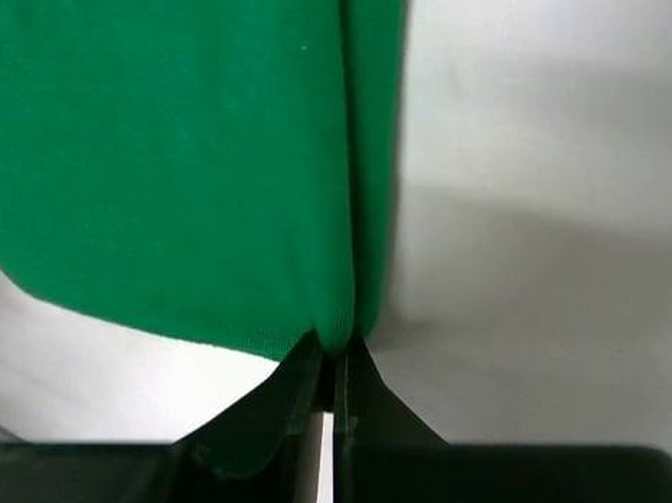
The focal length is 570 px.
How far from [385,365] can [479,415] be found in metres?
0.027

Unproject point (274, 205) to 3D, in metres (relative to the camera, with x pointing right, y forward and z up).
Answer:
(-0.014, 0.135, 0.011)

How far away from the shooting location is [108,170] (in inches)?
6.59

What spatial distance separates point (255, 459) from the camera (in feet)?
0.229

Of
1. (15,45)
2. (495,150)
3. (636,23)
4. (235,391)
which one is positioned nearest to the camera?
(636,23)

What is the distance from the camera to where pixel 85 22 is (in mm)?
140

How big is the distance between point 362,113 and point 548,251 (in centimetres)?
4.6

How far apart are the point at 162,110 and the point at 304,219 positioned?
45 mm

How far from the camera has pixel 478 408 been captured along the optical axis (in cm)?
14.1

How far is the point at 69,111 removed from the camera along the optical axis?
0.536 feet

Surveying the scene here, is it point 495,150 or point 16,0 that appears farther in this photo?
point 16,0

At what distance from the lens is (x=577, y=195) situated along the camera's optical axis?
10.3 centimetres

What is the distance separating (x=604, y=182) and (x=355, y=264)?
2.25 inches

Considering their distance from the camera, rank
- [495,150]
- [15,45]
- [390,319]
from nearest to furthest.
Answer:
[495,150]
[390,319]
[15,45]

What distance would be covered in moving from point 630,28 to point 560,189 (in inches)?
1.14

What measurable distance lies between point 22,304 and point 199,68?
0.182 metres

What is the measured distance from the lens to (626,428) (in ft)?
0.396

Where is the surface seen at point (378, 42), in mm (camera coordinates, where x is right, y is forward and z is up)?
(8, 104, 38)

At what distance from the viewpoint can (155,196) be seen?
0.527ft

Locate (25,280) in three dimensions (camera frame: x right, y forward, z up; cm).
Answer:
(-12.9, 23.7, -1.2)

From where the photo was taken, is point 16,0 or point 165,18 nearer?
point 165,18

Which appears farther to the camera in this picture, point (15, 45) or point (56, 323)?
point (56, 323)

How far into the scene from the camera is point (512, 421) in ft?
0.449
